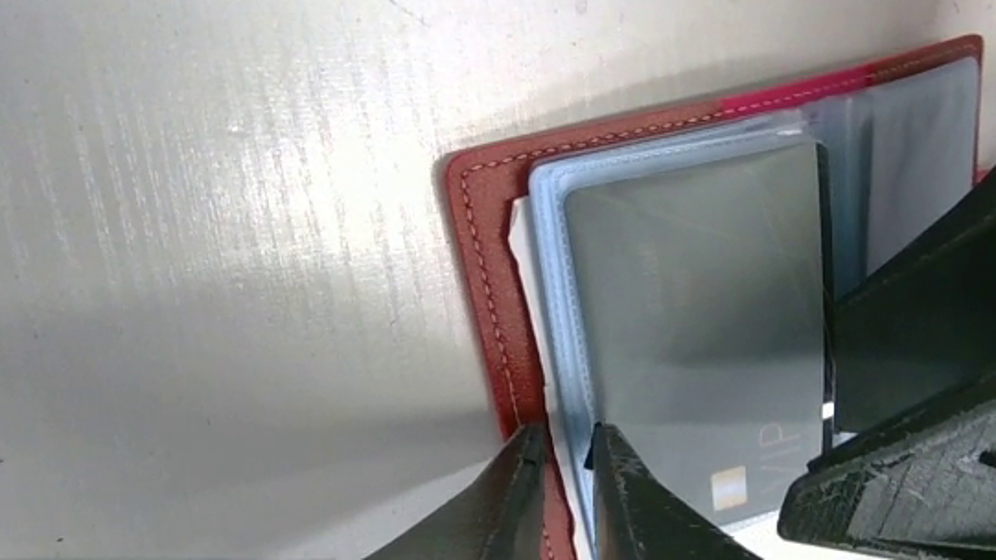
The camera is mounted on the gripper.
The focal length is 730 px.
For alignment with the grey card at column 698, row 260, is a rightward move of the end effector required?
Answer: Yes
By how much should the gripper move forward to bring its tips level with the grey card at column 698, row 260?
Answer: 31 millimetres
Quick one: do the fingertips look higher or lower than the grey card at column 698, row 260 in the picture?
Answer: Lower
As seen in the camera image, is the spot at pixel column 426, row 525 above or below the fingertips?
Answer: Below
